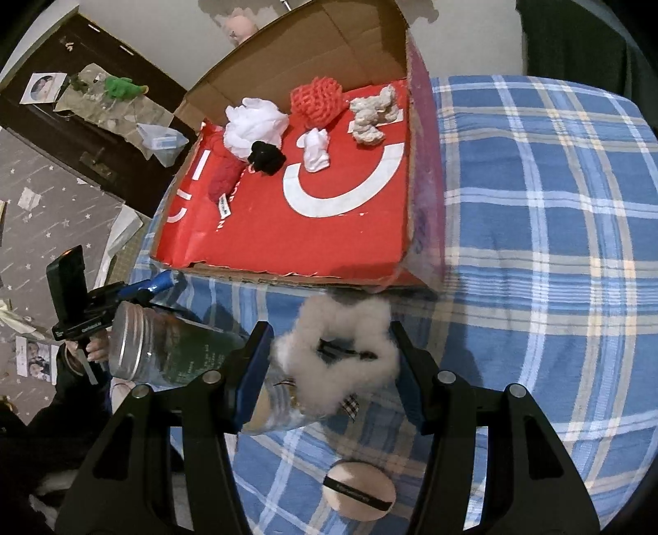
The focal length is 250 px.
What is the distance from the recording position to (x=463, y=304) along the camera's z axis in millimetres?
142

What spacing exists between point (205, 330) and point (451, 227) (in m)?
0.202

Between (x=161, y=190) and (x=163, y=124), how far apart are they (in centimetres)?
40.4

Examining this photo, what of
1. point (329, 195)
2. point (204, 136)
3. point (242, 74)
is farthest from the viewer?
point (204, 136)

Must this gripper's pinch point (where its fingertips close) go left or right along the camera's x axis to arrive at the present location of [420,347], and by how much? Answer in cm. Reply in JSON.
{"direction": "right", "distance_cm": 5.8}

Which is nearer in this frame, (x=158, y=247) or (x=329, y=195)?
(x=329, y=195)

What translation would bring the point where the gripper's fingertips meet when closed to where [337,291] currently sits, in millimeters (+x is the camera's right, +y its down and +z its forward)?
(5, -18, 30)

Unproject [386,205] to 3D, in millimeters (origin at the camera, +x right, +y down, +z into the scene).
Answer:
(48, -45, 197)

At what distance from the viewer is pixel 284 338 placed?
114mm

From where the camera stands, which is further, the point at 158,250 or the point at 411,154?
the point at 158,250

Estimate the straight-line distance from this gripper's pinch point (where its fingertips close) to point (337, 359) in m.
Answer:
0.023

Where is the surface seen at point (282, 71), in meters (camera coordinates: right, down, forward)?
(-0.059, -0.251, 0.262)

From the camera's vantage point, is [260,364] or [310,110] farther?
[310,110]

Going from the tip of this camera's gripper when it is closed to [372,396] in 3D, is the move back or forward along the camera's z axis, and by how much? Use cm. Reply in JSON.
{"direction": "forward", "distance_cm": 2.2}

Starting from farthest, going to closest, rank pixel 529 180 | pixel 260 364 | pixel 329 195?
pixel 329 195 > pixel 529 180 > pixel 260 364

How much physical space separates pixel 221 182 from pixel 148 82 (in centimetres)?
146.9

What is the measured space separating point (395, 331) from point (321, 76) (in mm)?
313

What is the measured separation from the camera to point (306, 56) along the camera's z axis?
0.771ft

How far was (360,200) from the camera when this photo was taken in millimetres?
212

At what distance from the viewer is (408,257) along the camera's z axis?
10.3 centimetres

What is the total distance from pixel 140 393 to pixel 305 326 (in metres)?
0.079

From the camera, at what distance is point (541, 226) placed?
0.410ft

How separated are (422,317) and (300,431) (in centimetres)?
12.9

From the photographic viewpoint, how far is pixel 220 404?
6.6cm

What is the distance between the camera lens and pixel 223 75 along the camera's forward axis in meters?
0.269

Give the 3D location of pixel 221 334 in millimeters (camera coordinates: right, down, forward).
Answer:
(-89, 61, 195)

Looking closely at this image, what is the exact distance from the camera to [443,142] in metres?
0.188
